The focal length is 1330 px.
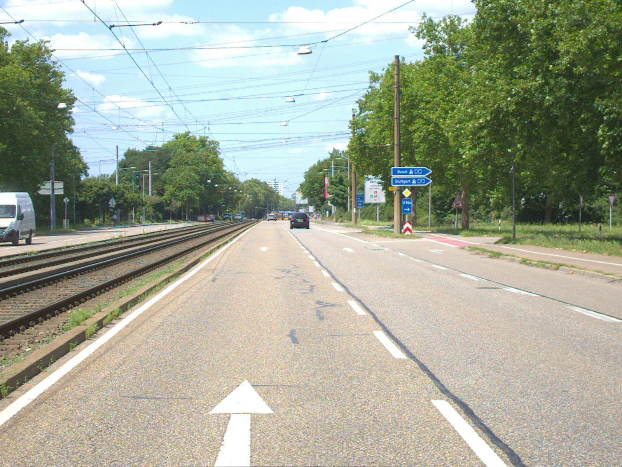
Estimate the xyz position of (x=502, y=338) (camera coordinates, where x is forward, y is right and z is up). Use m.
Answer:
(16.48, 2.36, -1.28)

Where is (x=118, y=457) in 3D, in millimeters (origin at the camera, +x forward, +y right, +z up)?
(8371, -1212, -1398)

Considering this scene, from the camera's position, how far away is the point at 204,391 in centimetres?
1134

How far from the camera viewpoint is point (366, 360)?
13.9 meters

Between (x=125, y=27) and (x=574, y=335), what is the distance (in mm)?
16164

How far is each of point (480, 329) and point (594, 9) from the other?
73.7 ft

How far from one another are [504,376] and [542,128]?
48077 mm

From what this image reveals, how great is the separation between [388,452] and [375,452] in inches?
3.4

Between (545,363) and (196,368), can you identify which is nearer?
(196,368)

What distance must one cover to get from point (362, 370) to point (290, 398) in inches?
79.8

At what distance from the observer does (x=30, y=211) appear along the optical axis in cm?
6906

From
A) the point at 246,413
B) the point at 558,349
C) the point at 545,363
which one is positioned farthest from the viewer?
the point at 558,349

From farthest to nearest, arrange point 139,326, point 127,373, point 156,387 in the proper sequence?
point 139,326 → point 127,373 → point 156,387

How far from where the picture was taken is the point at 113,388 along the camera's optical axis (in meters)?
11.5

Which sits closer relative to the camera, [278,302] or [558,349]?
[558,349]

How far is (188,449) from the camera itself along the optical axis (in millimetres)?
8702

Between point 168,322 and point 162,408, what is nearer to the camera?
point 162,408

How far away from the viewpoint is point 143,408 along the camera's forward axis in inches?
410

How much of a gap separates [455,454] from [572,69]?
3681cm

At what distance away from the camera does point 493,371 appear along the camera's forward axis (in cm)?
1320

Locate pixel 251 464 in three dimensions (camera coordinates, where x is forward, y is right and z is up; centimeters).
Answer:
(811, -36, -140)

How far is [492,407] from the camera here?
1066 centimetres

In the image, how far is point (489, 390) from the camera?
1172 cm
